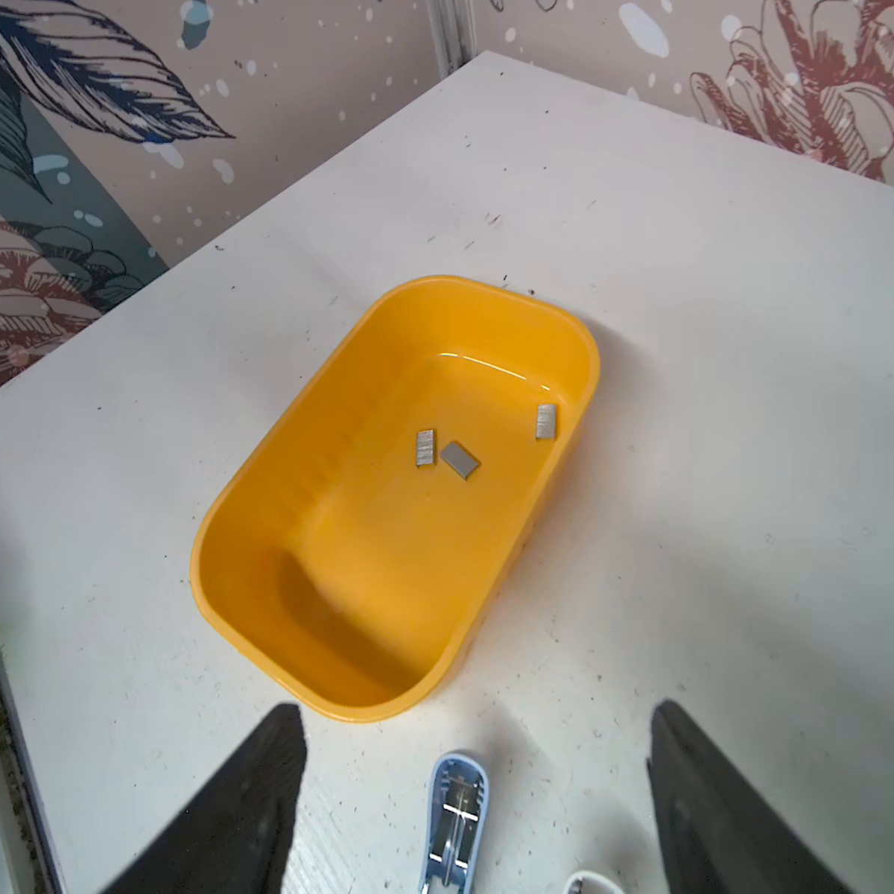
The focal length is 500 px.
Q1. Does the staples have to move farther from or closer to the camera to get to the blue stapler?
A1. Closer

Q2. Assuming the blue stapler stays put, should the staples be carried down or up in the picture to reach it?
A2. Down

